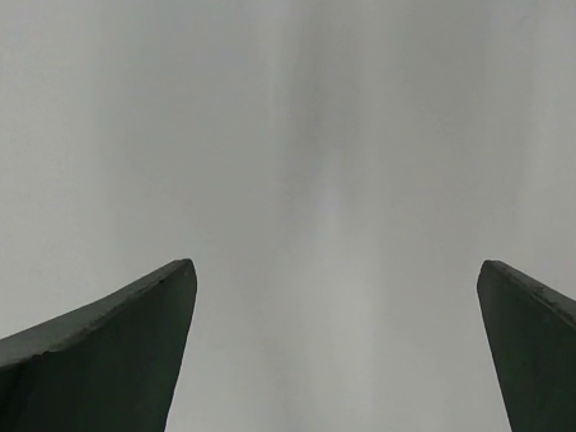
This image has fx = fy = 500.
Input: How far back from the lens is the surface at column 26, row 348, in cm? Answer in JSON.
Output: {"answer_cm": 8.5}
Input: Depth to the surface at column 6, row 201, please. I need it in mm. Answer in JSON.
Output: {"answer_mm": 353}
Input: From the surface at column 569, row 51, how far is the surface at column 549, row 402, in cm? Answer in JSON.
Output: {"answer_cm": 27.3}
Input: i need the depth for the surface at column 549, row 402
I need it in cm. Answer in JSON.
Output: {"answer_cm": 10.0}
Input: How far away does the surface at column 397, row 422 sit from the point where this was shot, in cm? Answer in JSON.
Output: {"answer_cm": 34.2}
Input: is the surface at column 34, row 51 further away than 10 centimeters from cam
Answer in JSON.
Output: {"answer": true}
